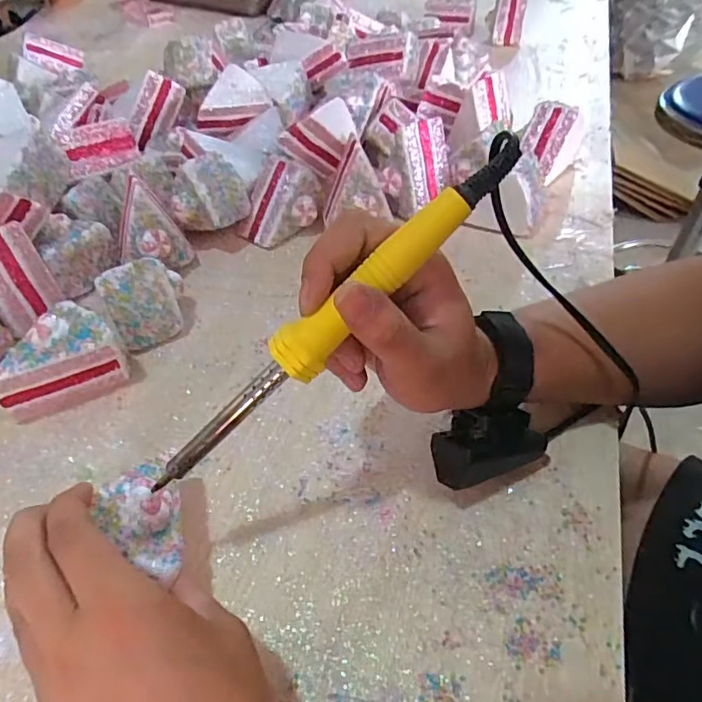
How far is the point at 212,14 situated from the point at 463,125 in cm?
83.0

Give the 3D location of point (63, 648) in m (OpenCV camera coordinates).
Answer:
(-0.112, 0.115, 0.202)

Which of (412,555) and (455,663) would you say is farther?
(412,555)

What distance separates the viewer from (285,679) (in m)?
0.275

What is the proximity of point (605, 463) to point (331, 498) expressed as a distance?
182 mm

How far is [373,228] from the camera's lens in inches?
9.81

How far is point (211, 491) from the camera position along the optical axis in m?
0.355

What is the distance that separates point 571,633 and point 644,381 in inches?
7.69

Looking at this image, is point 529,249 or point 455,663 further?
point 529,249

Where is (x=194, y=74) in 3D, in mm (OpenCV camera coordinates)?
(-181, -316, 628)

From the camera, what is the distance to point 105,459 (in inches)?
14.81

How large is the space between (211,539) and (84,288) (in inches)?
11.85

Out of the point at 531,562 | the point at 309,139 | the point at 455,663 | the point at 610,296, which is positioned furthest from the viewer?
the point at 309,139

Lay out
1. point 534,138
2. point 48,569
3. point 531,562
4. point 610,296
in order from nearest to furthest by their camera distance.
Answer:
point 48,569, point 531,562, point 610,296, point 534,138

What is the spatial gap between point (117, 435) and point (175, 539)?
0.447ft

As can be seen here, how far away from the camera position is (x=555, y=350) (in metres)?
0.332

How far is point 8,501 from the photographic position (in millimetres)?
356

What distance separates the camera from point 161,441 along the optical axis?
0.388 meters

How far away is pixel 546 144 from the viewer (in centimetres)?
61.2

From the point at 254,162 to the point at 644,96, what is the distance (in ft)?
8.257

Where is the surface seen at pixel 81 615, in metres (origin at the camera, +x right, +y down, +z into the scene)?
(-0.107, 0.105, 0.208)

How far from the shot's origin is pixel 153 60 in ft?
3.362

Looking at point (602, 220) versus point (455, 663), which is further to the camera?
point (602, 220)
